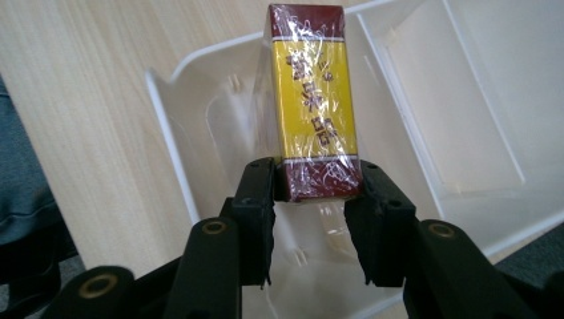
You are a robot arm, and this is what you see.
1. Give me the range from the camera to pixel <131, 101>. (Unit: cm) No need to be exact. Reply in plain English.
20 cm from the camera.
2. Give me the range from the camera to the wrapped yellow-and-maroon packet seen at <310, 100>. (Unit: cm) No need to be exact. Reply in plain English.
8 cm from the camera.
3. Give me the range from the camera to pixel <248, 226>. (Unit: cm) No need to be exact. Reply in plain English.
7 cm from the camera.
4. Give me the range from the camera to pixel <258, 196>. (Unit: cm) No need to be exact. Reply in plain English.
8 cm from the camera.
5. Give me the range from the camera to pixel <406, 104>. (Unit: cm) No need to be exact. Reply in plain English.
22 cm from the camera.
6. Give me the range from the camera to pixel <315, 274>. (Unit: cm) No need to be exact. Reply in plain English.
20 cm from the camera.
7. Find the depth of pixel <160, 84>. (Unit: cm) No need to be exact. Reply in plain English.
That's 12 cm.
